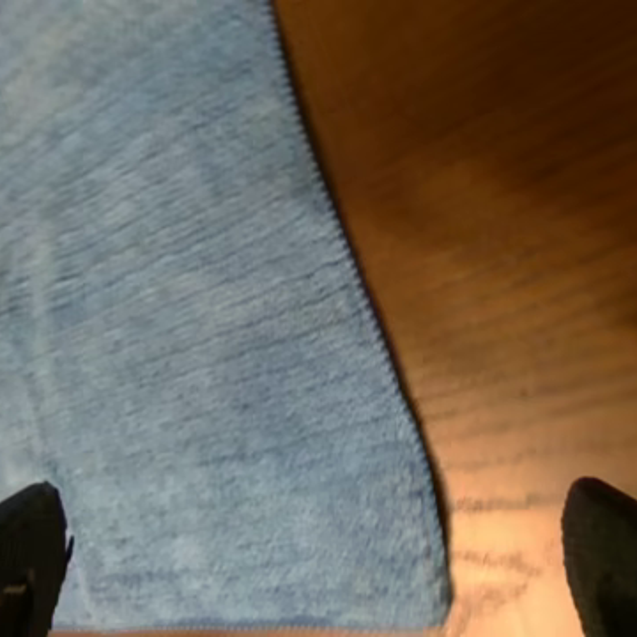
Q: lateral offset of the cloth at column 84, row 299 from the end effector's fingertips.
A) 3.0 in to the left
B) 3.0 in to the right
A)
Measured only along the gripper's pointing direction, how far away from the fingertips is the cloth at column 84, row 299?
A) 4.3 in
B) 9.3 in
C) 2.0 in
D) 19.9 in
A)
